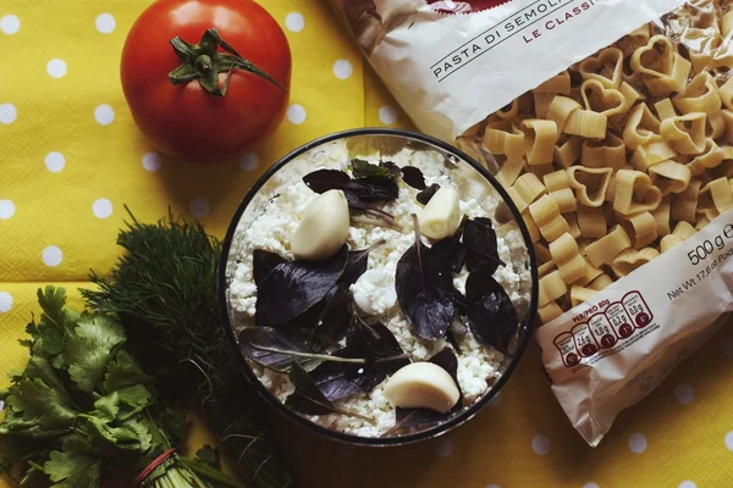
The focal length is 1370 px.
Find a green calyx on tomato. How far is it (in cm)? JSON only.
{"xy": [211, 64], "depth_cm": 58.5}
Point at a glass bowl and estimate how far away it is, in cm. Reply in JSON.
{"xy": [382, 148], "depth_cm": 59.4}
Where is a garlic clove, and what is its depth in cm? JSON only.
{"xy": [423, 388], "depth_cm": 54.1}
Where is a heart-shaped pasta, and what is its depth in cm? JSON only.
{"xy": [661, 66], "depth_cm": 59.7}
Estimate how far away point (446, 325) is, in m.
0.549
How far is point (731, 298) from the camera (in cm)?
59.6
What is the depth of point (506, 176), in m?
0.603
